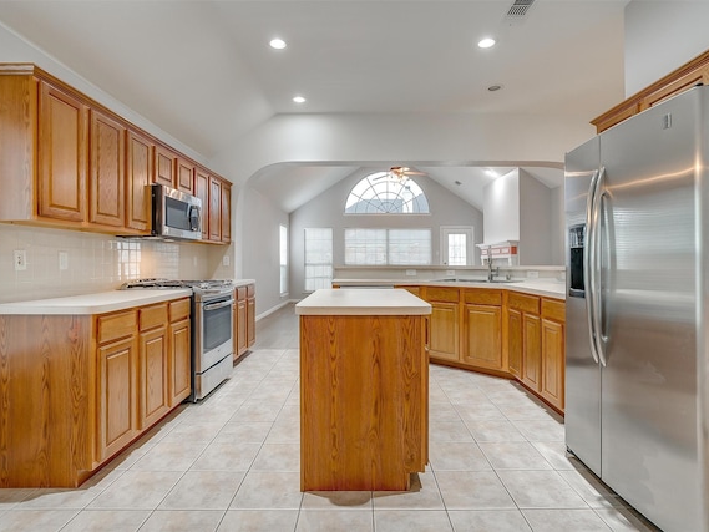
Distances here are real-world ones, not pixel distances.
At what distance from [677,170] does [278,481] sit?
2184 mm

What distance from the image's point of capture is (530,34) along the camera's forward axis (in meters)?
2.97

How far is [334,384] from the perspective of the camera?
1845 mm

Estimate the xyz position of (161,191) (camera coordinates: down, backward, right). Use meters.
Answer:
(-0.59, -3.07, -1.53)

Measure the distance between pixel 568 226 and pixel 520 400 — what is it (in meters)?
1.62

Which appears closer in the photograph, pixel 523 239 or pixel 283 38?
pixel 283 38

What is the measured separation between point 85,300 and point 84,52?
1.68 metres

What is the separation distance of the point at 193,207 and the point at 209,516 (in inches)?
105

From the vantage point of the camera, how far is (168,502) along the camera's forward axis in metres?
1.78

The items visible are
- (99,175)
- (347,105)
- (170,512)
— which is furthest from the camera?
(347,105)

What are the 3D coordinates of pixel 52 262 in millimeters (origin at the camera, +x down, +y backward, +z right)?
(-23, -2392, -1853)

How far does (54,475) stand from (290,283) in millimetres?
8484

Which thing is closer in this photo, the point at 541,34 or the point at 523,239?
the point at 541,34

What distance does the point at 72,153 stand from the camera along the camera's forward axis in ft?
7.11

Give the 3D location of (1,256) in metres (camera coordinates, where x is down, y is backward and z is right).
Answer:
(-0.05, -2.05, -1.85)

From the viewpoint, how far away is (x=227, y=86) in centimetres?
362

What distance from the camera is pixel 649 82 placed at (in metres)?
2.49

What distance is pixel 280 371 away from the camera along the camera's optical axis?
12.6 ft

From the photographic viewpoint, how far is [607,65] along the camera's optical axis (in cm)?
342

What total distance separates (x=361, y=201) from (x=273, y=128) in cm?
601

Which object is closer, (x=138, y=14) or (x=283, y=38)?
(x=138, y=14)

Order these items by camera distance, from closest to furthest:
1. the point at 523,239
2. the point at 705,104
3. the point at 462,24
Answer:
the point at 705,104
the point at 462,24
the point at 523,239

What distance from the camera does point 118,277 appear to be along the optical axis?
309 cm
